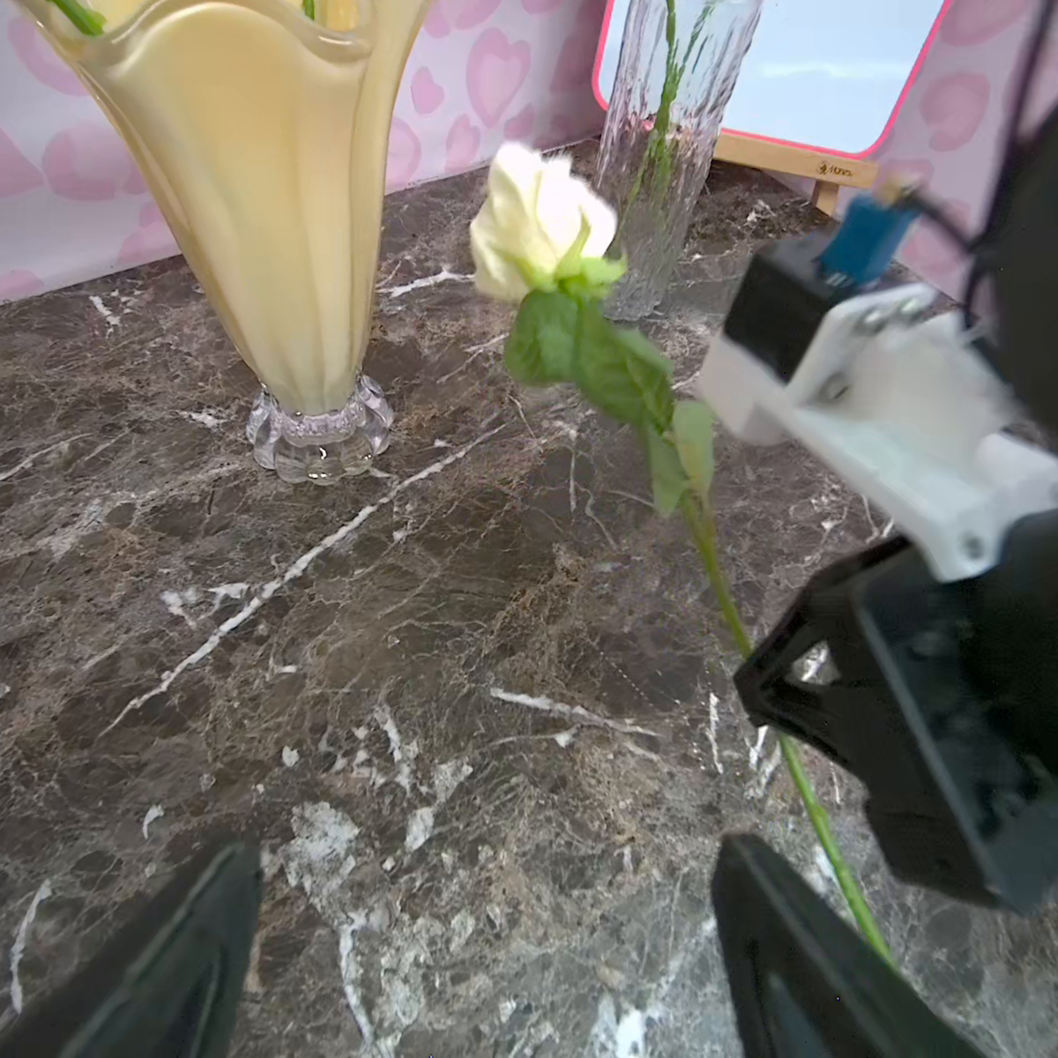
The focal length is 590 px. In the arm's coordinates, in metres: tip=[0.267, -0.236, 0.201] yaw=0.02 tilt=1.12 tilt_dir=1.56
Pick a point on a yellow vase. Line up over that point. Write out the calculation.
Yellow vase: at (243, 93)
Where the gripper would land: (456, 950)
Offset right in the picture: about -0.079 m
Offset up in the picture: about 0.201 m
Picture right, in the arm's axes = (cos(yaw), sin(yaw)) = (cos(0.02), sin(0.02)) = (1.000, 0.020)
Picture up, in the arm's axes = (-sin(yaw), cos(yaw)) = (-0.020, 1.000)
Move = offset right * picture right + offset up * picture up = -0.079 * (1.000, 0.020) + 0.201 * (-0.020, 1.000) = (-0.083, 0.199) m
Target = tip + move = (0.267, -0.236) + (-0.083, 0.199) = (0.184, -0.037) m
Length of the move = sqrt((-0.083)^2 + 0.199^2) = 0.216 m
Lined up to begin with (within 0.02 m)? 0.216 >= 0.02, so no
